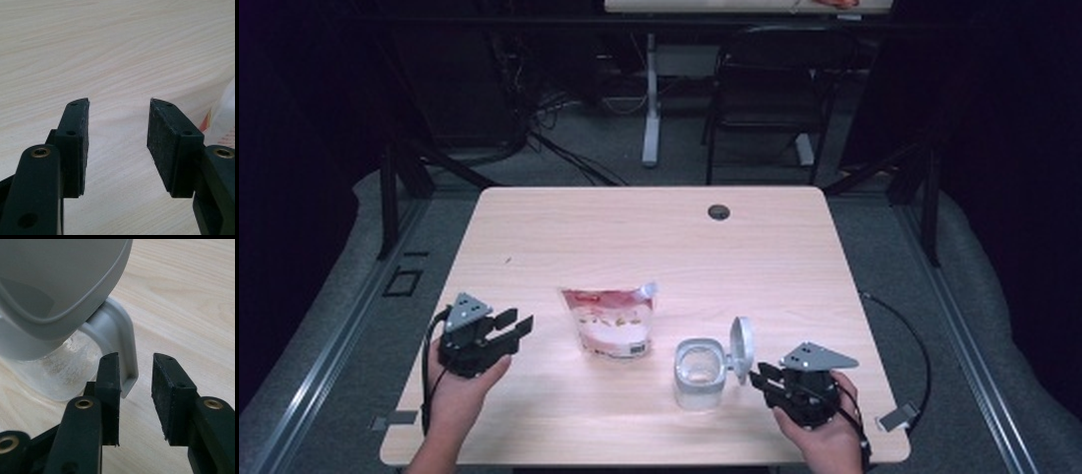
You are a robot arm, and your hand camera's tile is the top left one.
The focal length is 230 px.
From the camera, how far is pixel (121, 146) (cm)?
22.3
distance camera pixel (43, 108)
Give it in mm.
240
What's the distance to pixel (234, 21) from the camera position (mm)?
392
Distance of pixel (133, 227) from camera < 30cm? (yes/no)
Yes.
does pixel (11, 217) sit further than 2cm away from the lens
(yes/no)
Yes.
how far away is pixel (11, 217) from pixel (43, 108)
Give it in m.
0.201
